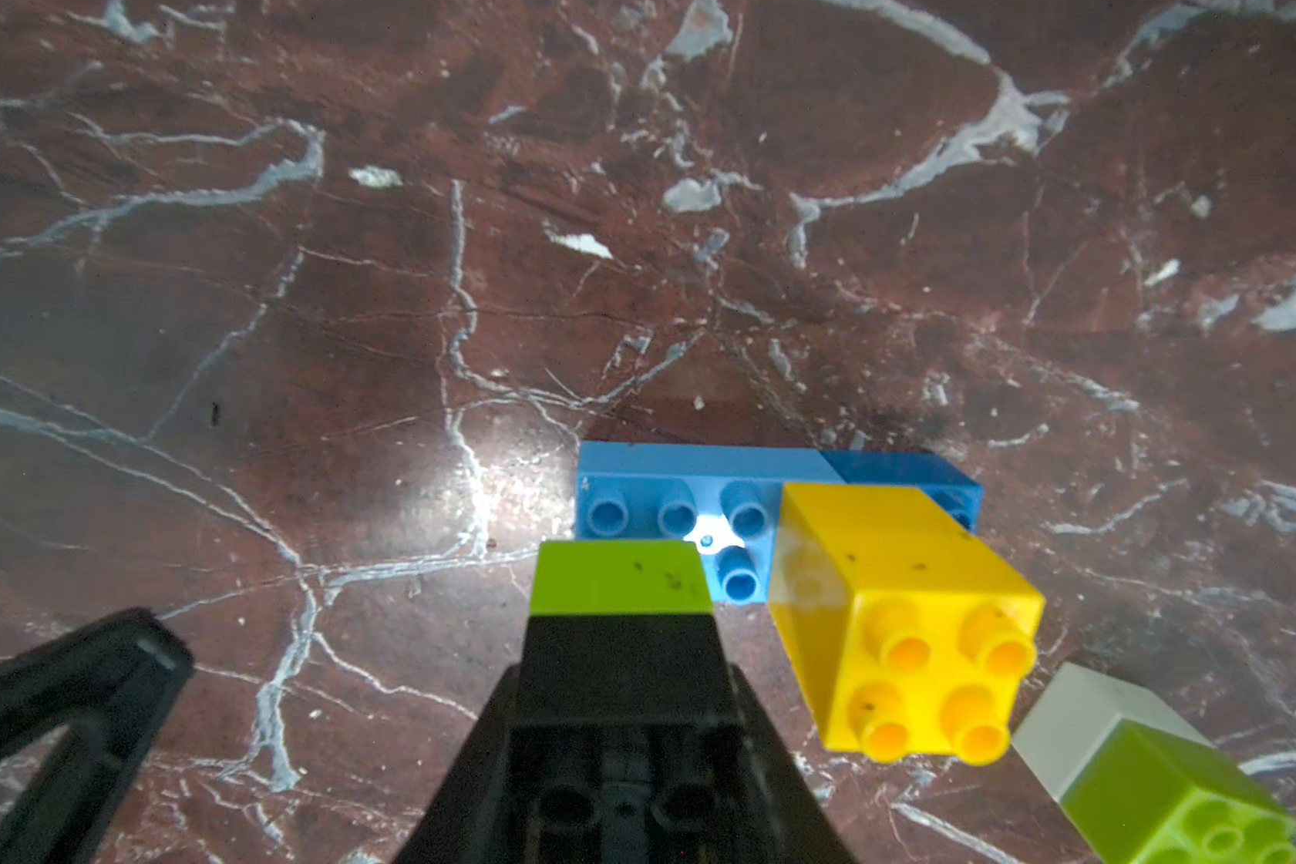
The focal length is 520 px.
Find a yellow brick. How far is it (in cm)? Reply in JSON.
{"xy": [906, 615], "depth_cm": 8.5}
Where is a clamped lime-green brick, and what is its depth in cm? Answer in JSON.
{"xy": [593, 576], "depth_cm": 9.6}
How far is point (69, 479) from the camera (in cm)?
14.0
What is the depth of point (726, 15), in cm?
11.2
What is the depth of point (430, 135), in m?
0.118
